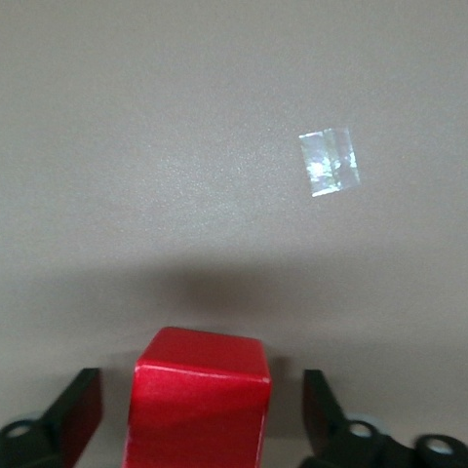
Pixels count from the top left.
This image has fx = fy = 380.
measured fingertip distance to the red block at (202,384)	3 centimeters.
